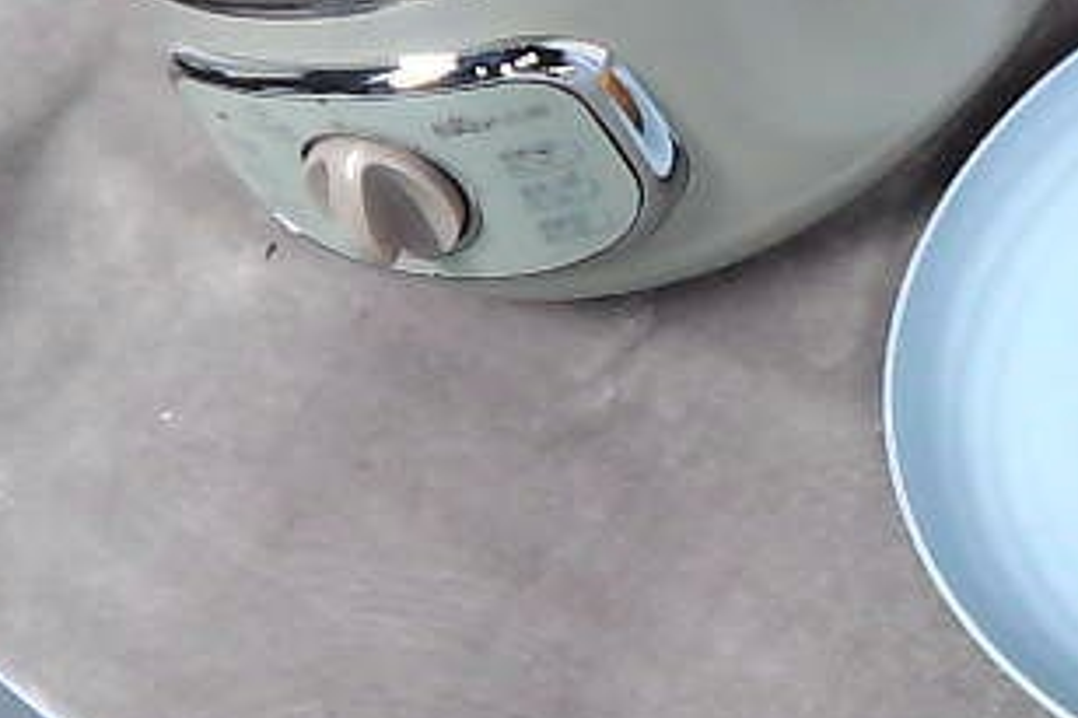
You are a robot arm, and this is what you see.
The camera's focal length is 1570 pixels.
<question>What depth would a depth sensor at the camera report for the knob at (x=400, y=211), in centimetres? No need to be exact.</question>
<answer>I'd estimate 35cm.</answer>
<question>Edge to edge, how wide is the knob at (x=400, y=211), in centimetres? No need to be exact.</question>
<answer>Approximately 4cm.</answer>
